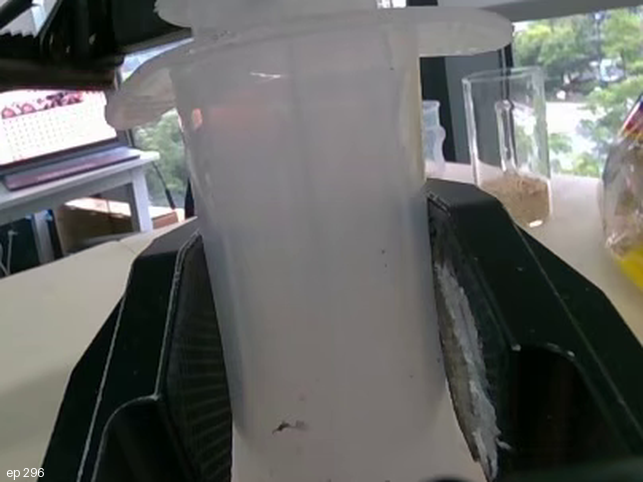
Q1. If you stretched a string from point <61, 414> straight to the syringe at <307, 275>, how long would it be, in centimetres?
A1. 3.3 cm

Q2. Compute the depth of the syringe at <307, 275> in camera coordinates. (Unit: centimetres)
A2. 7.9 cm

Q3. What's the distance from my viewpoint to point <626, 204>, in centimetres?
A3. 31.4 cm

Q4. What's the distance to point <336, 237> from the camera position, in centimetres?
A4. 7.8 cm

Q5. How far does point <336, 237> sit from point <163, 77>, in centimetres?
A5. 3.2 cm

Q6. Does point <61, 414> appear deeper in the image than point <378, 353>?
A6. no

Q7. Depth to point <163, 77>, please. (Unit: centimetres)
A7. 8.1 cm

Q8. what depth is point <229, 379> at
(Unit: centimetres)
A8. 8.8 cm

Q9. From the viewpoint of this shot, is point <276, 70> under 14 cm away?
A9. yes

